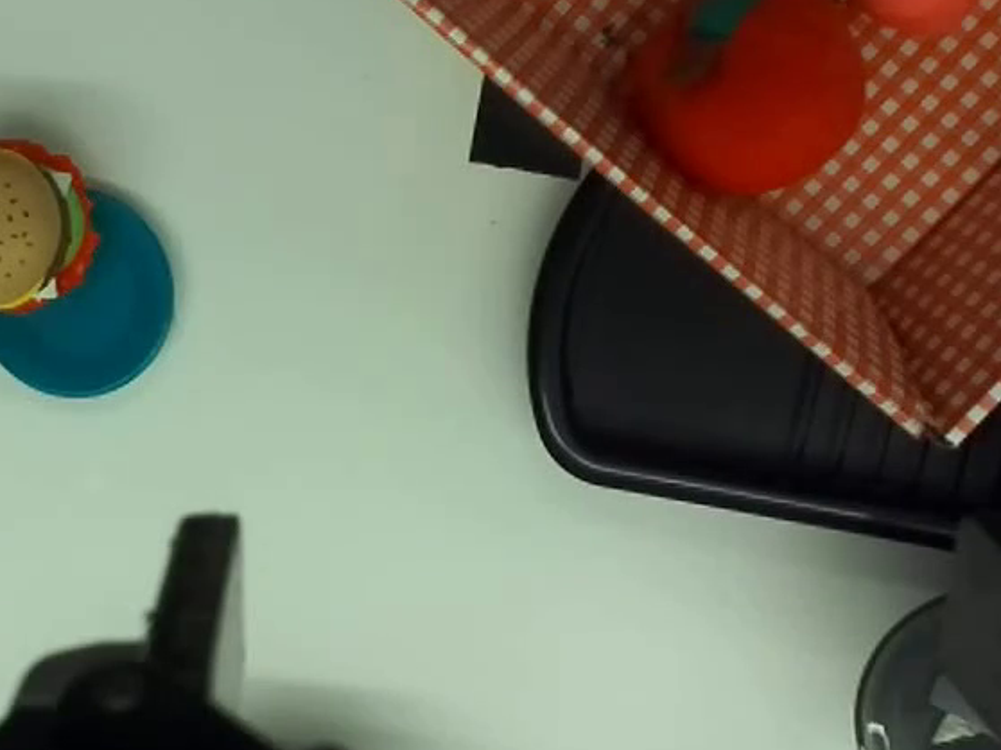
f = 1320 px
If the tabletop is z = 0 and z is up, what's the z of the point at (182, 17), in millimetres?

It's 0 millimeters up.

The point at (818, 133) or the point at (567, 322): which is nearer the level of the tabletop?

The point at (567, 322) is lower.

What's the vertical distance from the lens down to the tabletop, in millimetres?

It's 615 millimeters up.

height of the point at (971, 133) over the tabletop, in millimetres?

It's 47 millimeters up.

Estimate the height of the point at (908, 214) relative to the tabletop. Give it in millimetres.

Its height is 44 millimeters.

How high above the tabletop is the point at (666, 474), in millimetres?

It's 31 millimeters up.

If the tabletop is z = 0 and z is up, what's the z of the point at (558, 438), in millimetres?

It's 28 millimeters up.

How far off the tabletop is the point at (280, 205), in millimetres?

It's 0 millimeters up.

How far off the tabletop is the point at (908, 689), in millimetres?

Its height is 85 millimeters.

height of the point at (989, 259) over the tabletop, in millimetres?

It's 85 millimeters up.

